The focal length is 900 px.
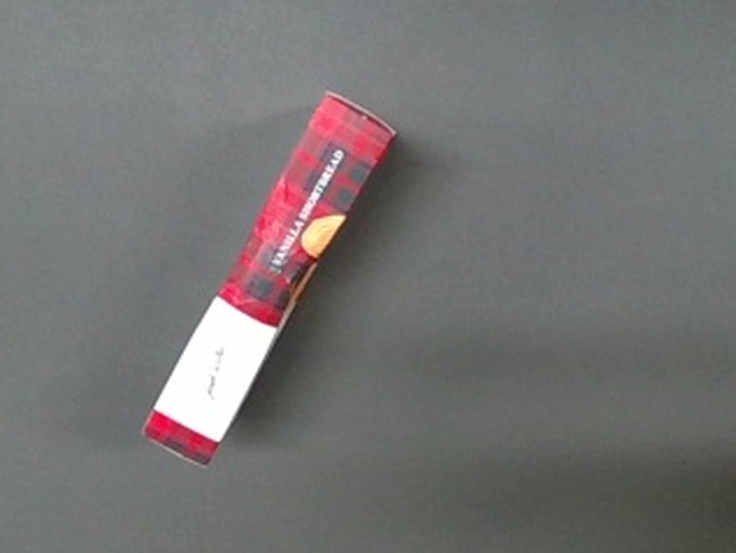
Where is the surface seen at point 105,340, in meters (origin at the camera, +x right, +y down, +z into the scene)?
(-0.162, 0.040, 0.553)

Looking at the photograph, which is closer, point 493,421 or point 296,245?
point 296,245

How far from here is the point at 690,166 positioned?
537 mm

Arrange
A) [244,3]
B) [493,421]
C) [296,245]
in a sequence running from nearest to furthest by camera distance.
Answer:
[296,245] → [244,3] → [493,421]

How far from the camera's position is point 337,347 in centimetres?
55.7

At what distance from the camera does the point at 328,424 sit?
564mm

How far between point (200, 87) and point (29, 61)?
99 mm

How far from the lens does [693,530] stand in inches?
22.98

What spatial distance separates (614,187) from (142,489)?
0.35 meters

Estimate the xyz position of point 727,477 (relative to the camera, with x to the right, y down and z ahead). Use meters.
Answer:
(0.233, 0.130, 0.576)

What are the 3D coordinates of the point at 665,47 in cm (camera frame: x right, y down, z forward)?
(16.9, -12.9, 52.5)

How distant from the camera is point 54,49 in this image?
1.707 feet

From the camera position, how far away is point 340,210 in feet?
1.60

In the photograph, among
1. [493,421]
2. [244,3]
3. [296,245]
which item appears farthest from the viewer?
[493,421]

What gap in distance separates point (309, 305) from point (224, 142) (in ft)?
0.38

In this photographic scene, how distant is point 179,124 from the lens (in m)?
0.53

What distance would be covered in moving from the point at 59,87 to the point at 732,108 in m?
0.39

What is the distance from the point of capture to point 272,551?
57.9 centimetres

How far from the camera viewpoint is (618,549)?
0.58 m

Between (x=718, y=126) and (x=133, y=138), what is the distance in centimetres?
34.0

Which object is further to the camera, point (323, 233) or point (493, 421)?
point (493, 421)

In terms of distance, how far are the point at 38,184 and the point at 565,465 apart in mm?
368

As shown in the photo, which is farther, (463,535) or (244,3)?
(463,535)
